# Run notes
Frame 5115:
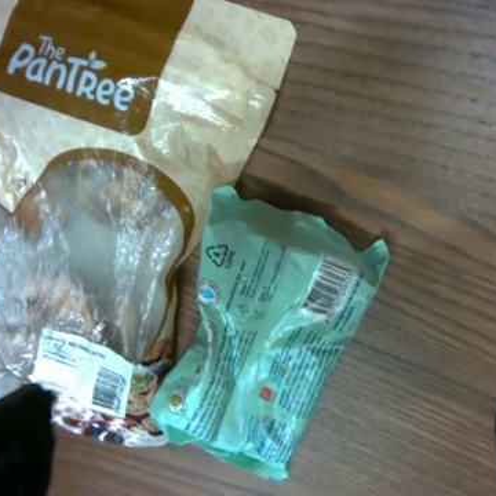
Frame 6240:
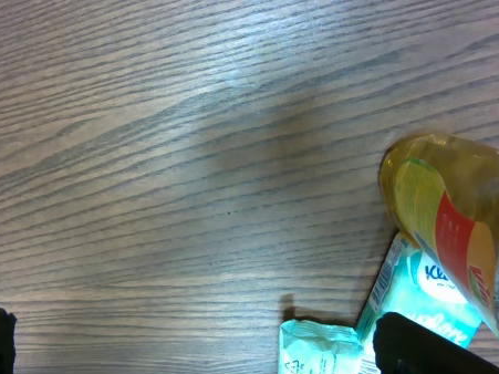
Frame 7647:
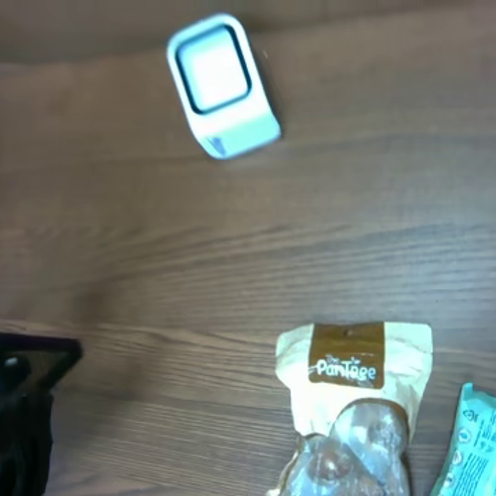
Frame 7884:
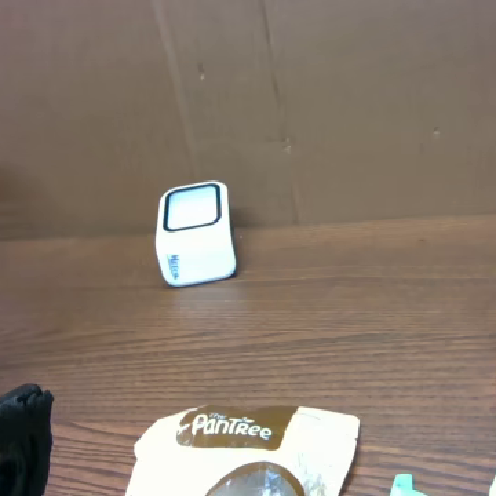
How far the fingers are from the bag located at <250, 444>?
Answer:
Approximately 19.3 centimeters.
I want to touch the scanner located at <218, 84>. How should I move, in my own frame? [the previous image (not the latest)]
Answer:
Left 7.5 centimeters / up 3.1 centimeters / forward 42.3 centimeters.
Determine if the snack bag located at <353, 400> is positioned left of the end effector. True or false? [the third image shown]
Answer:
False.
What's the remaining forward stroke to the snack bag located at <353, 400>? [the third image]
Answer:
Approximately 23.7 centimeters.
